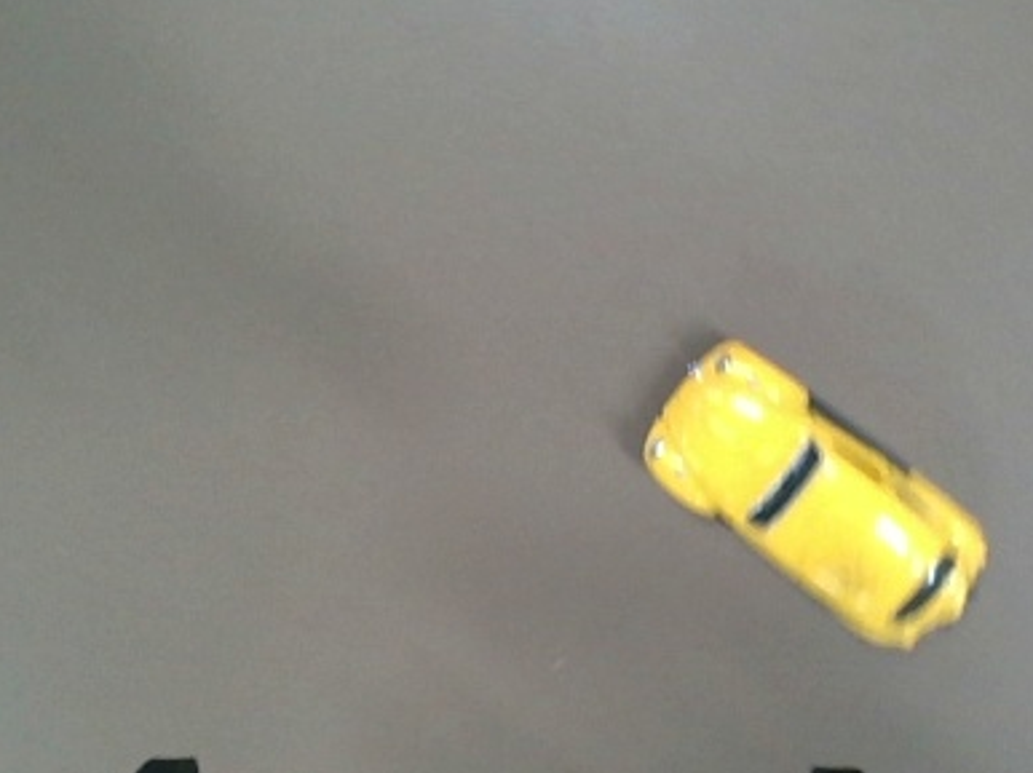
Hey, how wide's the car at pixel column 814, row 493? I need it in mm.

42

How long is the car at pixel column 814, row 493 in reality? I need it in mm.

103

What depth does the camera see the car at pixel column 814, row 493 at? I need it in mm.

281

